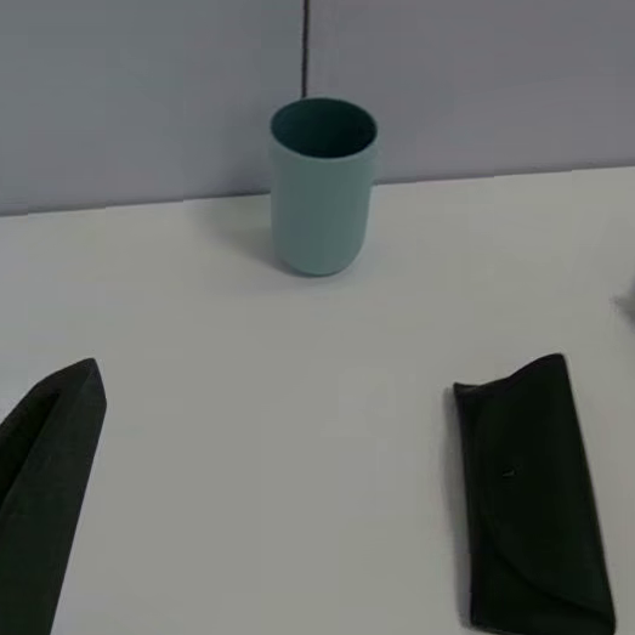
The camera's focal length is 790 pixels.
The real width of the teal cup is roughly 2.6 in.
The longest visible dimension of the teal cup is 4.7 in.
In camera coordinates, the teal cup has a depth of 21.2 in.
